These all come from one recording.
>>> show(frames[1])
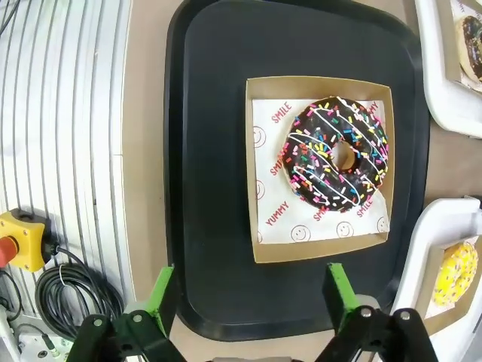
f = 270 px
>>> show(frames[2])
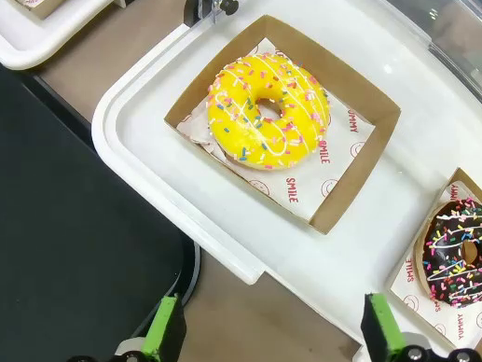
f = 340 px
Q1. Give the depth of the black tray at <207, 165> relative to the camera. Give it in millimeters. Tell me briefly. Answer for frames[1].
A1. About 234 millimeters.

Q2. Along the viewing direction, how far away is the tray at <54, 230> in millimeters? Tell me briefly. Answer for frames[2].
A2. About 242 millimeters from the camera.

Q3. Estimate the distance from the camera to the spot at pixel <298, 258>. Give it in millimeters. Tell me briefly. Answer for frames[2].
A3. Somewhere near 248 millimeters.

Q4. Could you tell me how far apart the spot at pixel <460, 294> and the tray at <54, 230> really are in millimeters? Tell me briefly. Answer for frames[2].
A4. Close to 331 millimeters.

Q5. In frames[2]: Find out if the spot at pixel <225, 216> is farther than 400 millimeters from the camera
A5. No

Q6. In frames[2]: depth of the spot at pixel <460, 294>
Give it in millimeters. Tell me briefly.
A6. Looks like 219 millimeters.

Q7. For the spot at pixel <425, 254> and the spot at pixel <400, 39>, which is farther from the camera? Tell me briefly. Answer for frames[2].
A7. Looks like the spot at pixel <400, 39>.

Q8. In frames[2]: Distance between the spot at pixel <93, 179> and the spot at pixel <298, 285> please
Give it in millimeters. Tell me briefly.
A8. 181 millimeters

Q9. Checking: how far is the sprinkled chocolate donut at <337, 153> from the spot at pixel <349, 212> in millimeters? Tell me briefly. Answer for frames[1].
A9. Close to 63 millimeters.

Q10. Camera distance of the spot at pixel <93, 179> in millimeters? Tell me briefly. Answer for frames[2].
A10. About 252 millimeters from the camera.

